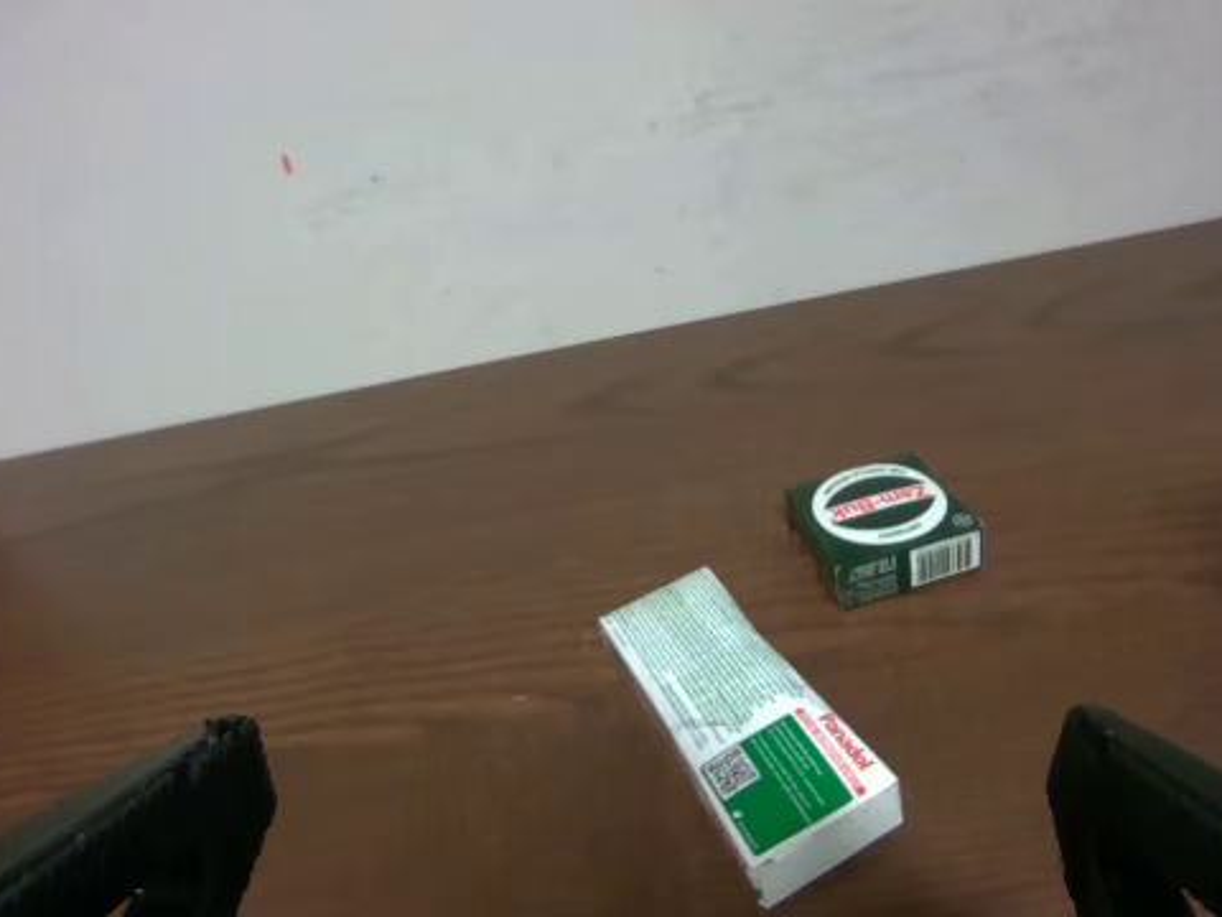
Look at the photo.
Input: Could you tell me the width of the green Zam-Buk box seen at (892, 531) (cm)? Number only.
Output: 6.5
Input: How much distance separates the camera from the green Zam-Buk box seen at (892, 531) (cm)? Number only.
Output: 33.4
